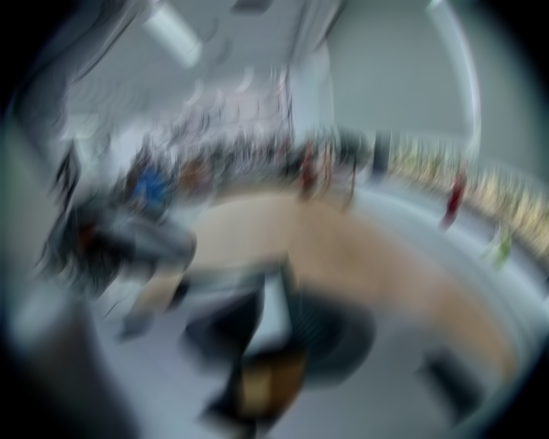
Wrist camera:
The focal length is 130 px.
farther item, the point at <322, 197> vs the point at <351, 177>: the point at <351, 177>
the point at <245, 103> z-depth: 4.266 metres
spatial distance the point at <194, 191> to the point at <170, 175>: 1.417 metres
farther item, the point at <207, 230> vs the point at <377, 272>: the point at <207, 230>
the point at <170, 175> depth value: 3.204 metres
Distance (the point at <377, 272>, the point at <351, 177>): 1.121 metres
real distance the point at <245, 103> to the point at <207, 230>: 6.500 metres
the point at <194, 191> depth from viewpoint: 2.921 metres
